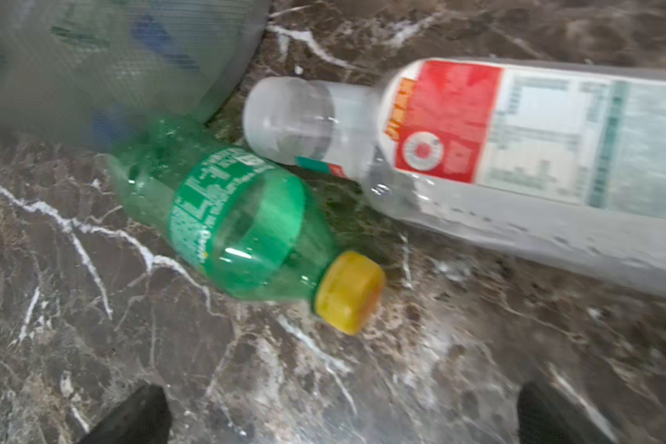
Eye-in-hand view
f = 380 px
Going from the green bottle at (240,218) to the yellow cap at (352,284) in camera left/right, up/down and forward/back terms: 47 mm to the right, 23 mm down and 12 mm back.
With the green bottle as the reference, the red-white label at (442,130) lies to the right in the picture.
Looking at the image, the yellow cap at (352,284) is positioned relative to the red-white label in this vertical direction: down.
